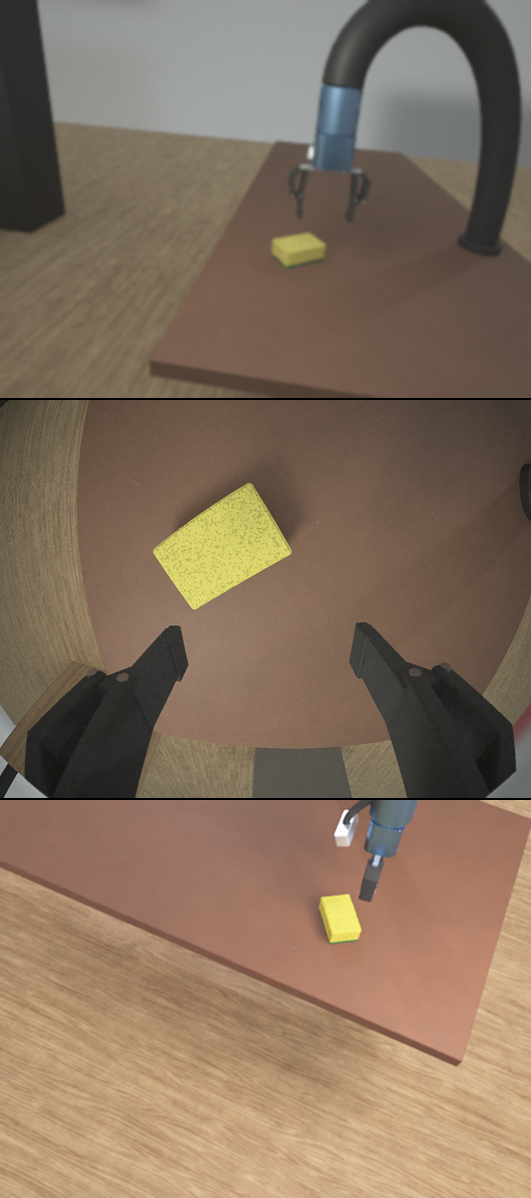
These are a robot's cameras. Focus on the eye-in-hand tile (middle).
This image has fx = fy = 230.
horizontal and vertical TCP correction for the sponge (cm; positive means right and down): (-3, -4)
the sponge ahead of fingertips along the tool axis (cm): 7
